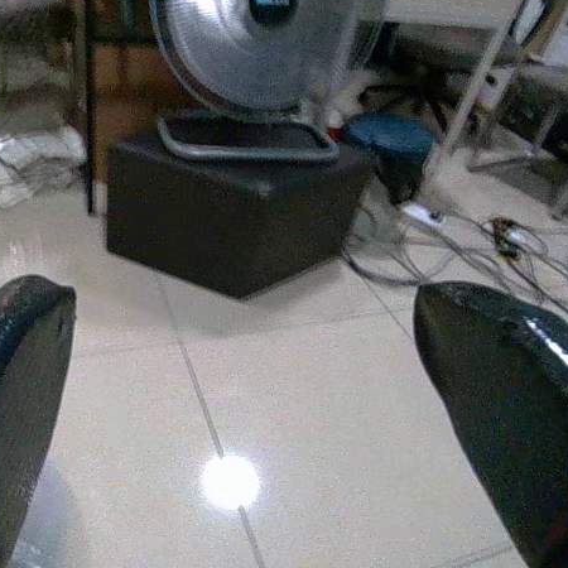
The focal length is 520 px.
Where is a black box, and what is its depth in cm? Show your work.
Pixel: (231, 227)
Edge pixels: (232, 295), (242, 162)
Span in the image = √((242 − 232)² + (295 − 162)²) = 133 px
Actual span ≈ 29.5 cm
Depth = focal length × actual span ÷ span in the image = 520 × 29.5 ÷ 133 = 115.3 cm
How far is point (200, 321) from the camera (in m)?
1.090
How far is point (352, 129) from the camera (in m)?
1.288
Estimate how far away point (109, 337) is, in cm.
102.6
